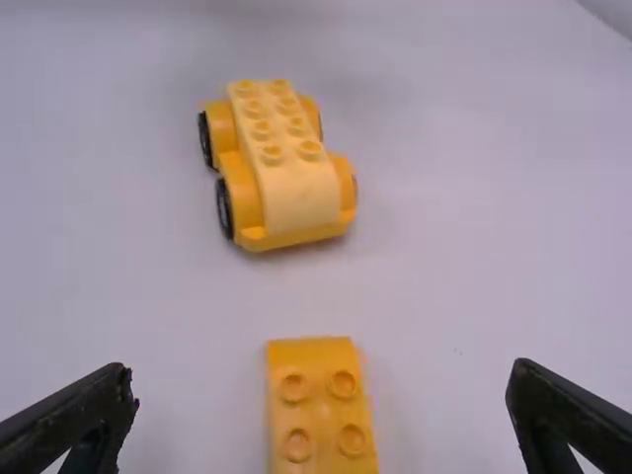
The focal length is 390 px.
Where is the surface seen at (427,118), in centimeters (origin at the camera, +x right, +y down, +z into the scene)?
(7.9, -8.9, 27.7)

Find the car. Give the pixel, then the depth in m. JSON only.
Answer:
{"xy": [289, 188], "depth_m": 0.161}

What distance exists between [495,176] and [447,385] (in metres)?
0.149

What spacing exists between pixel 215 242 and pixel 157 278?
3.1 cm

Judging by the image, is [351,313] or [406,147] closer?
[351,313]

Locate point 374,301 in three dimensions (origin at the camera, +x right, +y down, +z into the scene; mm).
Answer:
(26, 28, 179)

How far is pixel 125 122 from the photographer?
223 mm

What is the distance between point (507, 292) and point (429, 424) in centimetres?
8.2

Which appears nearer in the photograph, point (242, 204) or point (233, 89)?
point (242, 204)

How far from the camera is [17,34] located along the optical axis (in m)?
0.256

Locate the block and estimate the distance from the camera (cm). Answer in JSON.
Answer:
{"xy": [321, 418], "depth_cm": 12.2}

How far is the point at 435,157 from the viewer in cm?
25.1

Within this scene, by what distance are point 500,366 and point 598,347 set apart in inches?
2.24

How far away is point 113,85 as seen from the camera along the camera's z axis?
0.241 metres

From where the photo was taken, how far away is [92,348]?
0.481 ft

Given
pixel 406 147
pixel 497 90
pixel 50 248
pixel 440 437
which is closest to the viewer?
pixel 440 437

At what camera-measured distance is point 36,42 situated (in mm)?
255

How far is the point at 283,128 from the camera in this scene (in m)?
0.182

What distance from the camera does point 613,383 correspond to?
6.85 inches
